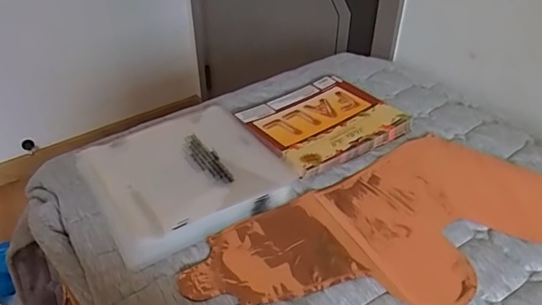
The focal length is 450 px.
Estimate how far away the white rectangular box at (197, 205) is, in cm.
57.8
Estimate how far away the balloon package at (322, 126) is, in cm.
65.4
